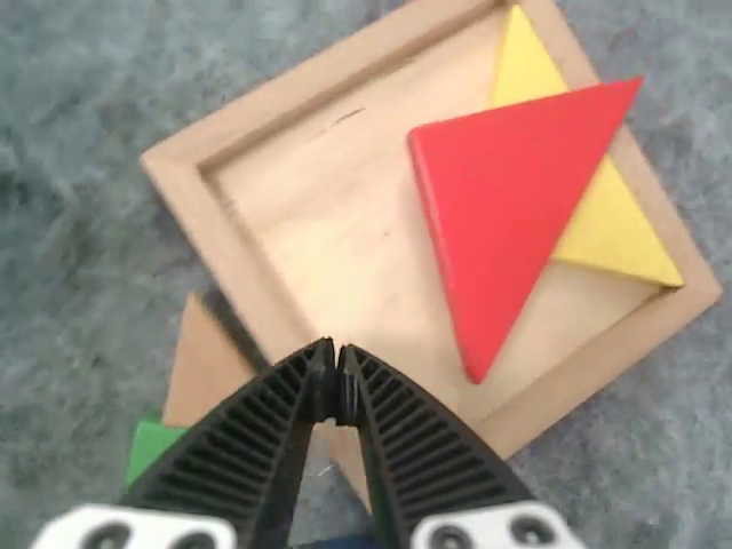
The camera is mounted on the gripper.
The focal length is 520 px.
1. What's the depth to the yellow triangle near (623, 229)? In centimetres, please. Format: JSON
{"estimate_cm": 16}
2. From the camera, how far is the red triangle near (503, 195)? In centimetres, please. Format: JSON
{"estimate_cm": 15}
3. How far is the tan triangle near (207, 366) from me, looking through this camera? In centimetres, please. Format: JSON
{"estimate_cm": 14}
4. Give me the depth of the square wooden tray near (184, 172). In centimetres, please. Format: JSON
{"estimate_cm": 14}
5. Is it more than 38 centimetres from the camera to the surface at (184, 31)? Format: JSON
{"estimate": false}
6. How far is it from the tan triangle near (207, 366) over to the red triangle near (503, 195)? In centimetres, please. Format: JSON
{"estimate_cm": 10}
